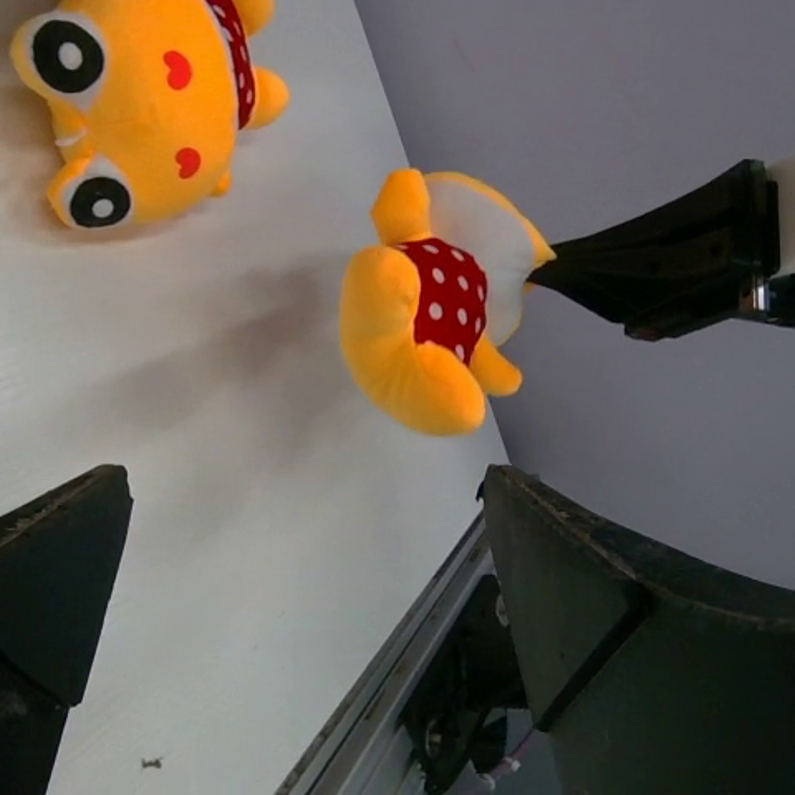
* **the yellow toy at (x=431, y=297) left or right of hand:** right
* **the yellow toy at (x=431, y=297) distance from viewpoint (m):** 0.31
